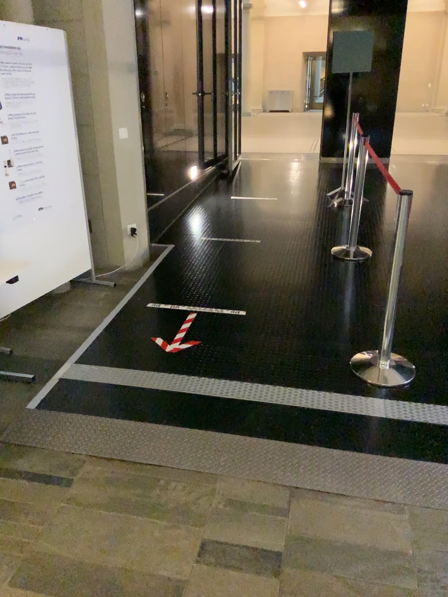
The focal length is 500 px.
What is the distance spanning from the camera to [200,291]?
152 inches

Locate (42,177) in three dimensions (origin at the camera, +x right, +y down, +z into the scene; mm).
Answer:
(-1271, -806, 3479)

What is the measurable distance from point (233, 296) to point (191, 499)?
6.41 ft

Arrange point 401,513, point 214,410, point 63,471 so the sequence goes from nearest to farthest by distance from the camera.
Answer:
1. point 401,513
2. point 63,471
3. point 214,410

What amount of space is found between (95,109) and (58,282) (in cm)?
145

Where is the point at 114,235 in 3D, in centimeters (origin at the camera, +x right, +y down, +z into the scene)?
(-97, -50, 441)

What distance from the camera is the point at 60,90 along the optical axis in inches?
141

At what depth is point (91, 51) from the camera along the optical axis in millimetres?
3887

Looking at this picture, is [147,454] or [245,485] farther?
[147,454]

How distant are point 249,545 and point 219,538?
0.37 feet

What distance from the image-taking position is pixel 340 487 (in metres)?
2.06

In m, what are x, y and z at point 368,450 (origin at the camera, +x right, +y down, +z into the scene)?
(0.66, 0.72, 2.26)

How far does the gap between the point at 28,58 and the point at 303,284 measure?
2.52 meters

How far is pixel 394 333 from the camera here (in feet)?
10.3

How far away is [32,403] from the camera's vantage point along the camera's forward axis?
2.61m

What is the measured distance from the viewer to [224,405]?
256 cm

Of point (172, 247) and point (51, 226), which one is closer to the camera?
point (51, 226)

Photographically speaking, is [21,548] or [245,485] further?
[245,485]

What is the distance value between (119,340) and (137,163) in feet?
6.08

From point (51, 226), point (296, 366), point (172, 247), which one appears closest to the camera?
point (296, 366)

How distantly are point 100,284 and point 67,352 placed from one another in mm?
1165

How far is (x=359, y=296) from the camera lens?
363cm

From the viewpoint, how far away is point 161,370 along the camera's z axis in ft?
9.29
